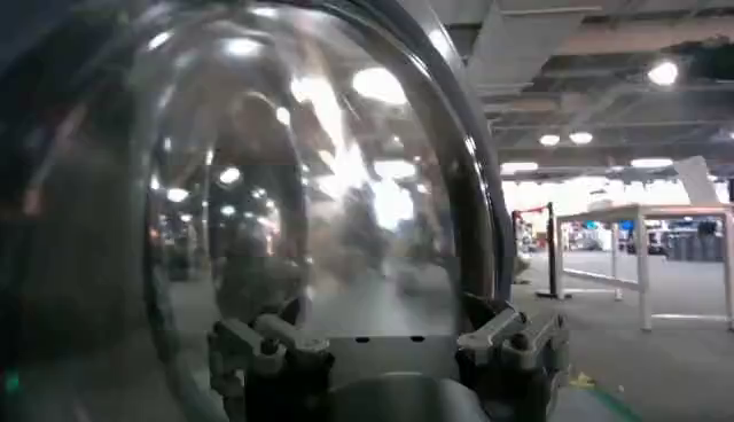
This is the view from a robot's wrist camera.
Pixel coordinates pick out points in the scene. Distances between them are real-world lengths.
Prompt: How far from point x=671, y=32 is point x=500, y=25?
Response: roughly 316 centimeters

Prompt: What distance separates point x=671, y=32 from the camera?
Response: Its depth is about 592 centimeters.

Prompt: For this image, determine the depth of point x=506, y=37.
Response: Approximately 528 centimeters.

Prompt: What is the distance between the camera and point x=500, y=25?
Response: Estimated at 502 centimeters.

